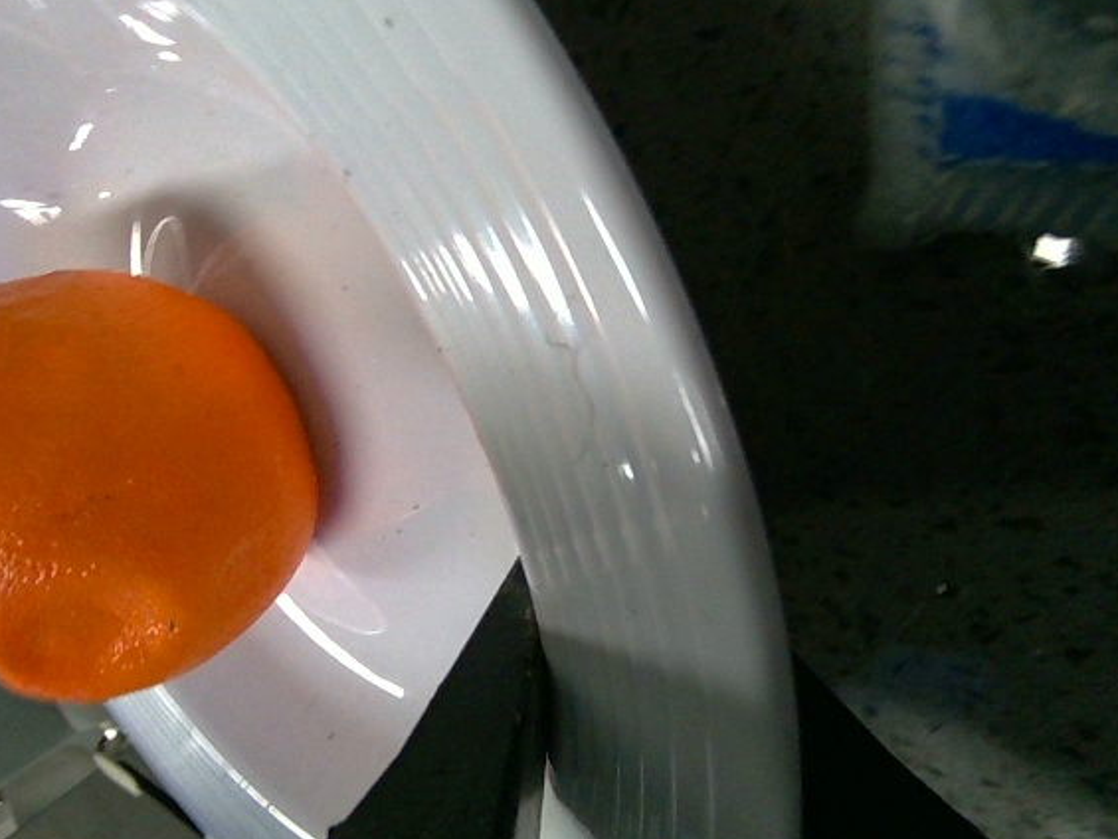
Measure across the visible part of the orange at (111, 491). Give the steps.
Real size ~ 6.8 cm
Edges: (0, 285), (202, 661)
Size in pixels = sqrt((202 - 0)**2 + (661 - 285)**2) = 427 px
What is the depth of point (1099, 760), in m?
0.089
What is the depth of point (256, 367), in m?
0.135
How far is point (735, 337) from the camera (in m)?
0.097
